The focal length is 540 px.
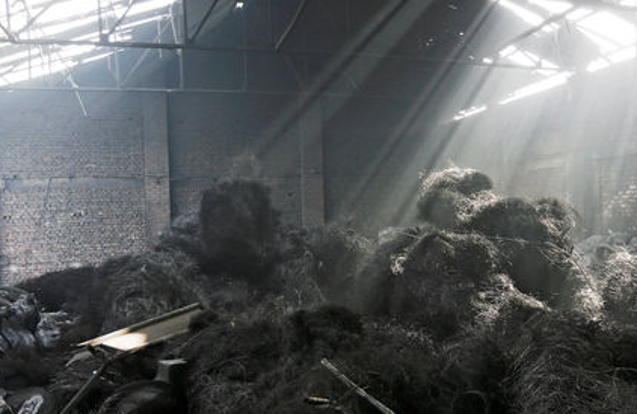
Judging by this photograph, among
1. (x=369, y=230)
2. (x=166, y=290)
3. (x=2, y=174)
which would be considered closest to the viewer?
(x=166, y=290)

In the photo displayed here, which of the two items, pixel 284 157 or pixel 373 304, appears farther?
pixel 284 157

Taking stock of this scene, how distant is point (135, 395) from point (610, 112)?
11.3 meters

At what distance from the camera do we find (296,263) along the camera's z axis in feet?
24.9

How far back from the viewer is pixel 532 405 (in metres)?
3.11

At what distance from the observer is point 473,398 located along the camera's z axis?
3.42 m

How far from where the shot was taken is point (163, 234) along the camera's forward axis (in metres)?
9.14

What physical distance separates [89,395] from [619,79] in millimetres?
11540

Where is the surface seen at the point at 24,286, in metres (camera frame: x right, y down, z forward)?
(-4.34, 1.21, 8.77)

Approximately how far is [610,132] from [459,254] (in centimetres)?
820

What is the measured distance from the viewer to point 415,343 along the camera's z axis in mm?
4075

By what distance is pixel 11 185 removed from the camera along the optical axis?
49.7 ft

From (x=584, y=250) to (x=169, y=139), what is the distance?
445 inches

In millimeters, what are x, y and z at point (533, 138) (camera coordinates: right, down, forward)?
(5953, -1894, 14113)

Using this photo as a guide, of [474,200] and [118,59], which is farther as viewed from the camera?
[118,59]

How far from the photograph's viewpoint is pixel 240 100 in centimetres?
1608

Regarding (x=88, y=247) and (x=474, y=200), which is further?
(x=88, y=247)

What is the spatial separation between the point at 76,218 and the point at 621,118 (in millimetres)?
13853

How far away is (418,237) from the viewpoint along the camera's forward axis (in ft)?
18.7

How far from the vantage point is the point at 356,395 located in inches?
129

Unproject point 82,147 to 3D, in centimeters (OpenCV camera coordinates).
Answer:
(-624, -159, 1556)

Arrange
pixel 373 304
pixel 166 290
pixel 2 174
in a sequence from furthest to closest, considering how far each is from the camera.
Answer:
pixel 2 174 → pixel 166 290 → pixel 373 304

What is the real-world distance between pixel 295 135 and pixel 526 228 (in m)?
10.8
